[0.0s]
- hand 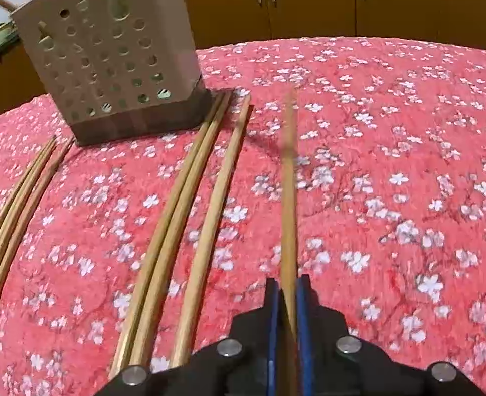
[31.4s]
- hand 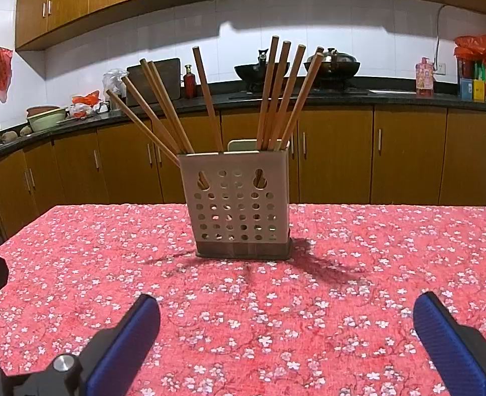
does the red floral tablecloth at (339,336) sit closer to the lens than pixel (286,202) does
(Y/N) Y.
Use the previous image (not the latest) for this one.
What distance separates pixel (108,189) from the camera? 0.202 m.
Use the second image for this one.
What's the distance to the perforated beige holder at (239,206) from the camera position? 0.379 m.
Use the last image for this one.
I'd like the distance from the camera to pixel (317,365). 0.229 m.
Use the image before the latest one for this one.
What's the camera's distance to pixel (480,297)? 0.101 m.
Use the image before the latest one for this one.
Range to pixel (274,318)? 0.092 m.
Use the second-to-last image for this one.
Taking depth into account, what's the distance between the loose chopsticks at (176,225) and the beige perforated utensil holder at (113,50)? 0.134 m.
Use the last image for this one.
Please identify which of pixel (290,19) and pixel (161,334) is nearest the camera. Pixel (161,334).
